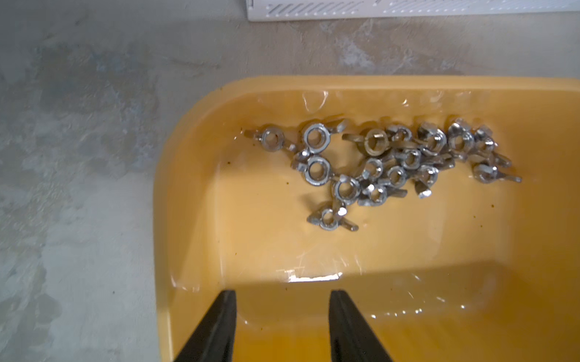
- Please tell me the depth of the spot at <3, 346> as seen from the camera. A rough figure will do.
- That's 17 cm.
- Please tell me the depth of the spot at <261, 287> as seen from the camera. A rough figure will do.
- That's 18 cm.
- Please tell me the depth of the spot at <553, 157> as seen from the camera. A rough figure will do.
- That's 15 cm.
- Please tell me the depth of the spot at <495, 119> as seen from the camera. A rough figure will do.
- That's 17 cm.
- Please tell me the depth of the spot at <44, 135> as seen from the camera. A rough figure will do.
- That's 15 cm.
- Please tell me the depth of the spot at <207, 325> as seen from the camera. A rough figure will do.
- That's 7 cm.
